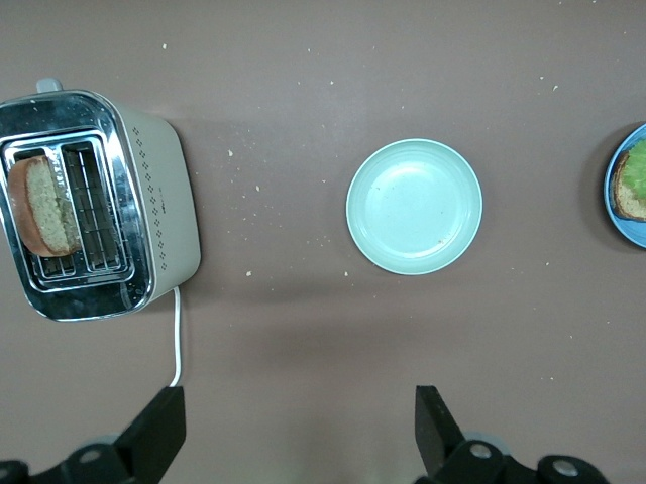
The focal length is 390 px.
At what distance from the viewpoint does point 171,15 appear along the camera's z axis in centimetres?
55.5

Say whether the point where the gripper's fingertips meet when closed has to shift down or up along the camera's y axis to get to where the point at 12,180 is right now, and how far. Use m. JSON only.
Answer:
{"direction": "up", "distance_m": 0.125}

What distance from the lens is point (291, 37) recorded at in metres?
0.557

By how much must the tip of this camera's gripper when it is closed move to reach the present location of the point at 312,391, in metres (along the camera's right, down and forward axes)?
(-0.013, 0.177, 0.477)

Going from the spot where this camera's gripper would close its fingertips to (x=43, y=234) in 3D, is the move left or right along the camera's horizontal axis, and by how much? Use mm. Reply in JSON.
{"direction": "left", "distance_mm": 270}

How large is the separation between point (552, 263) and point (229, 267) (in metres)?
0.502

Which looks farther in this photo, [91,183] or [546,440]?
[546,440]

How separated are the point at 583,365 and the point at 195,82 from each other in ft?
2.457

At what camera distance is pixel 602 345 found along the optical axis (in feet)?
2.038

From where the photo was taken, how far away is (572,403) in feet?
2.090

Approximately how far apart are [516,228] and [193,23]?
564 mm

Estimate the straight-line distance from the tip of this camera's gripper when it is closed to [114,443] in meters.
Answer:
0.072

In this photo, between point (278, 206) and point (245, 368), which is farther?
point (245, 368)

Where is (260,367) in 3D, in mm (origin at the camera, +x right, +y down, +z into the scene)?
(-107, 197, 636)

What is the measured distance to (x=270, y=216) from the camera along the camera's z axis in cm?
59.7

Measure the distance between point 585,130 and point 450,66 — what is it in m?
0.223

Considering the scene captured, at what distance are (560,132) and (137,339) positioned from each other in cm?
72.8

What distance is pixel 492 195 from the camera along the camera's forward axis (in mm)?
588

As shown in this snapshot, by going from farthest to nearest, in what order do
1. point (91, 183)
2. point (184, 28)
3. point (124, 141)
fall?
point (184, 28) → point (91, 183) → point (124, 141)

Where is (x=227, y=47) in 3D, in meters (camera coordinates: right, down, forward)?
(-0.142, -0.287, 0.561)

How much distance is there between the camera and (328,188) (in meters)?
0.590

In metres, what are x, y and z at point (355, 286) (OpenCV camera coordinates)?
(0.046, 0.063, 0.613)

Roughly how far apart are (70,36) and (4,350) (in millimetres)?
507

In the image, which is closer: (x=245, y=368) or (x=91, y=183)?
(x=91, y=183)

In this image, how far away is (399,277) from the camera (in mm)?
609

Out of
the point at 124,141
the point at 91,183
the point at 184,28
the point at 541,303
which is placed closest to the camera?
the point at 124,141

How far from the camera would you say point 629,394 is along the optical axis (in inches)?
24.93
